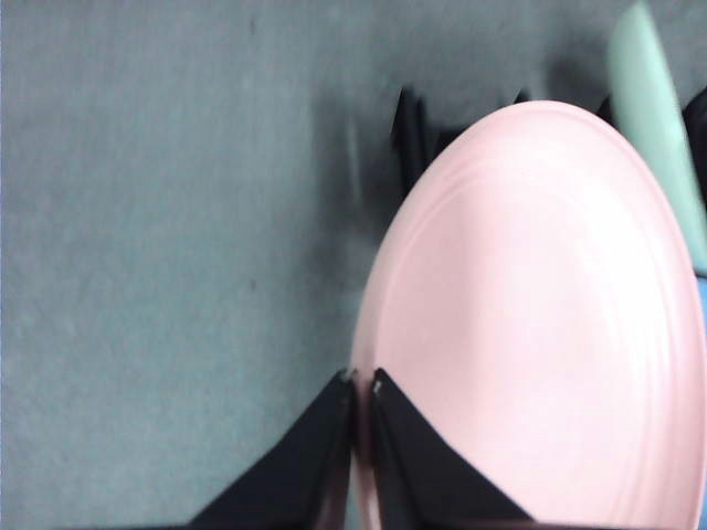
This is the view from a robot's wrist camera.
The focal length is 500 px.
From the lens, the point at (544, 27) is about 48.3 cm away.
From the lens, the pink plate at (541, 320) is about 19.2 cm away.
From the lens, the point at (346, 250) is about 42.1 cm away.
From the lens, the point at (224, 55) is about 45.8 cm away.
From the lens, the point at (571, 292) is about 20.3 cm away.
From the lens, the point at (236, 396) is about 38.8 cm away.
